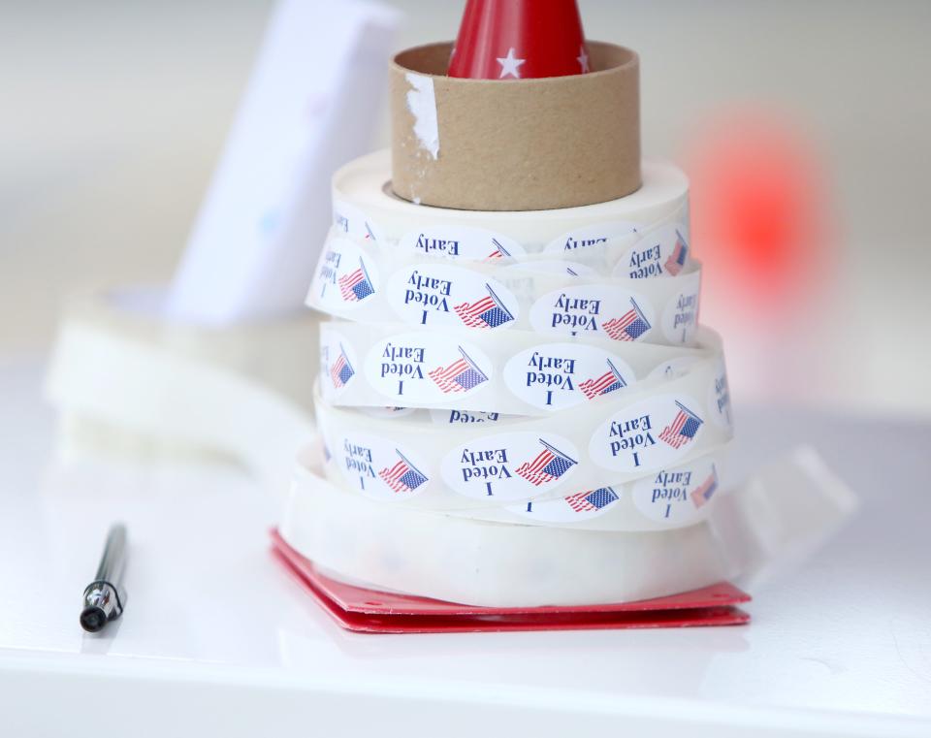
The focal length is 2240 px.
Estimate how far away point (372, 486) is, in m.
0.765
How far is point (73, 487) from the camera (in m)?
0.899
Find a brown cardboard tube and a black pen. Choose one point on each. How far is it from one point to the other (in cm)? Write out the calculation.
Brown cardboard tube: pixel (515, 134), depth ≈ 74.1 cm
Black pen: pixel (107, 584), depth ≈ 76.7 cm
Gap across the image ≈ 20.5 cm
Depth gap = 76.7 − 74.1 = 2.6 cm
Straight-line distance = √(gap across the image² + depth gap²) = √(20.5² + 2.6²) = 20.7 cm
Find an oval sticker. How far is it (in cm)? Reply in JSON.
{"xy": [564, 374], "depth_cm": 74.1}
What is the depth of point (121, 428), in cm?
94.3
